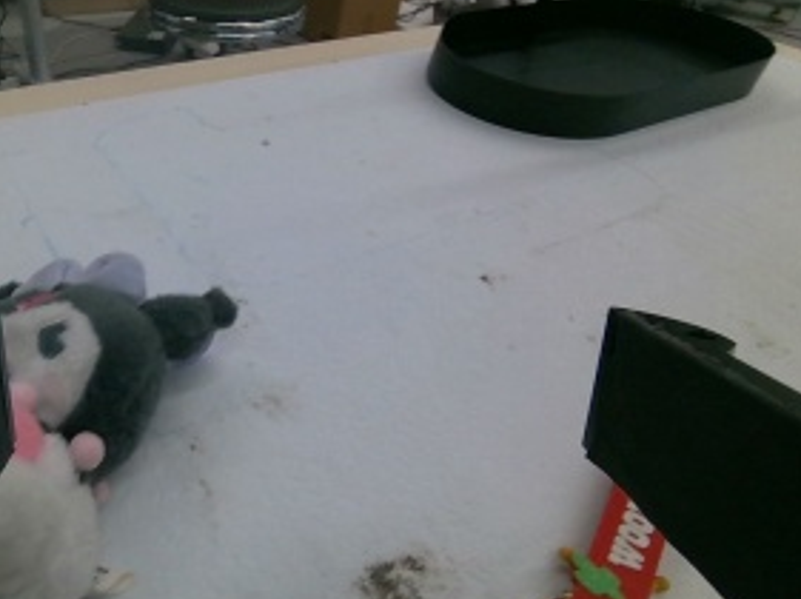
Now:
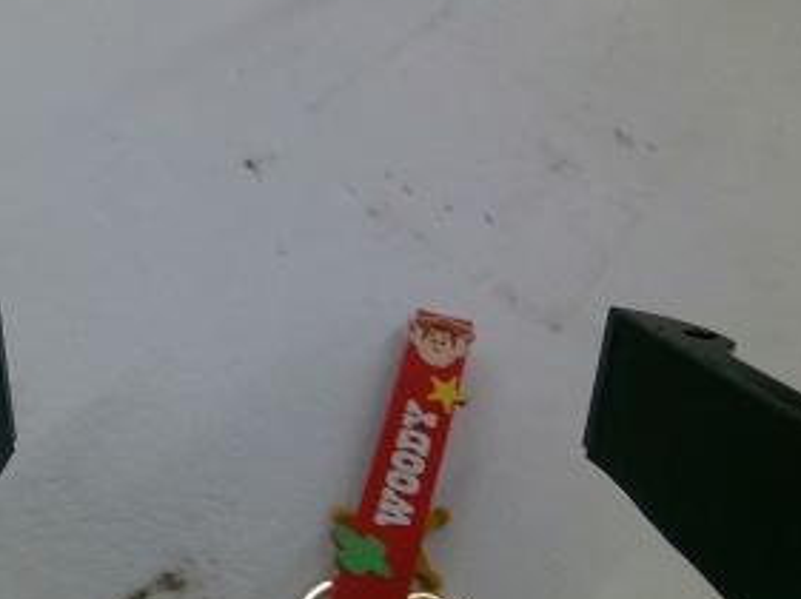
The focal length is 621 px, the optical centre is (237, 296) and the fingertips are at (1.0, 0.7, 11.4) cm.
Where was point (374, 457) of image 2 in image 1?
[603, 516]
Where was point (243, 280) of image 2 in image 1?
[478, 360]
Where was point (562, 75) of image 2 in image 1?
[767, 277]
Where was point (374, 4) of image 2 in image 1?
[592, 188]
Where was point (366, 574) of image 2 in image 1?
[602, 596]
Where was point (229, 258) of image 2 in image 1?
[467, 341]
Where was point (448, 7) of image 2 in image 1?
[658, 204]
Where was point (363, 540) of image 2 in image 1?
[599, 569]
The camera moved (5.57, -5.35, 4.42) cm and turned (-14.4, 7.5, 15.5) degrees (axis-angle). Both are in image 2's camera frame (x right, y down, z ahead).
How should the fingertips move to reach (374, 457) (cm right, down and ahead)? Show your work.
In image 1: (603, 516)
Lens distortion: small
With the camera's turn undone = (603, 516) rotated by (14.4, -7.5, -15.5) degrees = (511, 261)
Disparity in y = 261 - 457 = -196 px
Pixels from centre = 261 - 296 = -35 px
Depth = (focal length * move down - pixels from centre * move ahead) / disparity = (621 * (-5.35) - (-35) * 4.42) / (-196) = (-3322.35 - (-154.7)) / (-196) = -3167.65 / (-196) = 16.2 cm
Right of the camera = (x - centre x) * depth / focal length = (374 - 237) * 16.2 / 621 = 3.6 cm
Down from the camera = (y - centre y) * depth / focal length = (457 - 296) * 16.2 / 621 = 4.2 cm
From the fingertips = (right, down, depth) - fingertips = (3.6, 4.2, 16.2) - (1.0, 0.7, 11.4) = (2.6, 3.5, 4.8) cm
Would closing now pinch that exact spot? no
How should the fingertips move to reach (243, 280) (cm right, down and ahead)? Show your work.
In image 1: (478, 360)
Lens distortion: small
With the camera's turn undone = (478, 360) rotated by (14.4, -7.5, -15.5) degrees = (380, 150)
Disparity in x = 380 - 243 = 137 px
Pixels from centre = 380 - 237 = 143 px
Depth = (focal length * move right - pixels from centre * move ahead) / disparity = (621 * 5.57 - 143 * 4.42) / 137 = (3458.97 - 632.06) / 137 = 2826.91 / 137 = 20.6 cm
Right of the camera = (x - centre x) * depth / focal length = (243 - 237) * 20.6 / 621 = 0.2 cm
Down from the camera = (y - centre y) * depth / focal length = (280 - 296) * 20.6 / 621 = -0.5 cm
From the fingertips = (right, down, depth) - fingertips = (0.2, -0.5, 20.6) - (1.0, 0.7, 11.4) = (-0.8, -1.2, 9.2) cm
Would closing now pinch that exact spot? no
